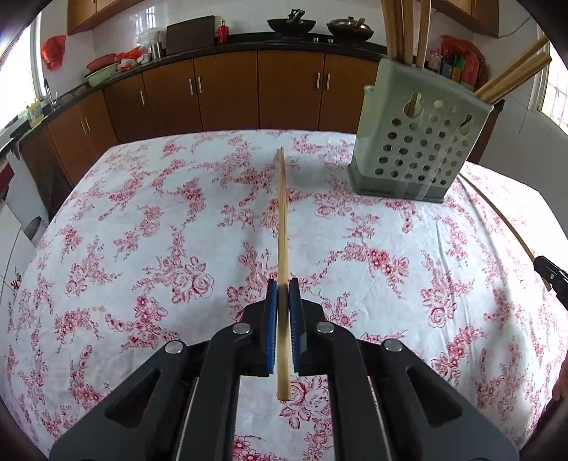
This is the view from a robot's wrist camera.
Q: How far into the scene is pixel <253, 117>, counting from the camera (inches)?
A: 48.3 inches.
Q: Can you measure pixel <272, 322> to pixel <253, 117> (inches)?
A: 54.1 inches.
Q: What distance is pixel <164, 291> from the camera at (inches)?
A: 5.6 inches.
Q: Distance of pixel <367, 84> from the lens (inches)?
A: 40.3 inches.
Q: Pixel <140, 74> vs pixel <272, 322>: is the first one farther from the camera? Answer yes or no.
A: Yes.
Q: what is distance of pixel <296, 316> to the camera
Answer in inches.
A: 3.4 inches.
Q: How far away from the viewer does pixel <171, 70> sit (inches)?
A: 36.2 inches.
